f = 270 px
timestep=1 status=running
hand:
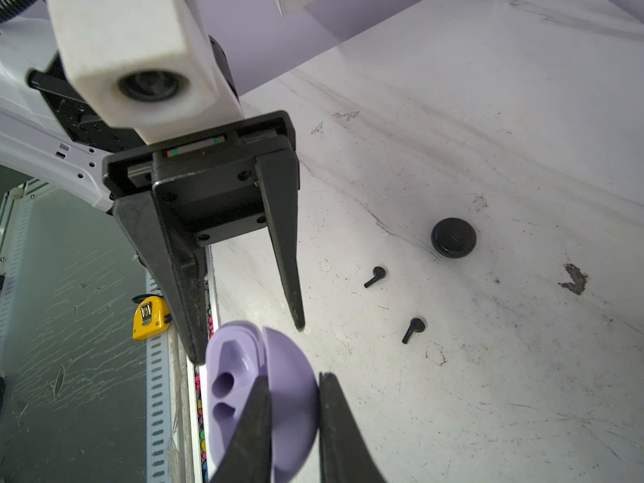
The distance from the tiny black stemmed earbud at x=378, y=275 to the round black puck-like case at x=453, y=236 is 10 cm.
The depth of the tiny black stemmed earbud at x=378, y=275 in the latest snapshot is 37 cm.
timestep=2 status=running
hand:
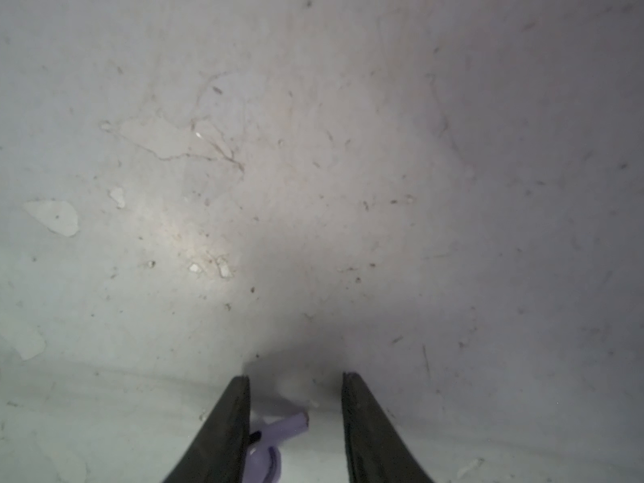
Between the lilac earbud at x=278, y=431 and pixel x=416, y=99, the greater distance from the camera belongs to the lilac earbud at x=278, y=431.
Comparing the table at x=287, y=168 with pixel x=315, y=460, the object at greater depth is pixel x=315, y=460.
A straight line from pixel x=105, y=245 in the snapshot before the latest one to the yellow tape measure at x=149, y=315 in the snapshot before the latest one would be 22 cm long.
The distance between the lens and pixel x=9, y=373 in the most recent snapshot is 9 cm.
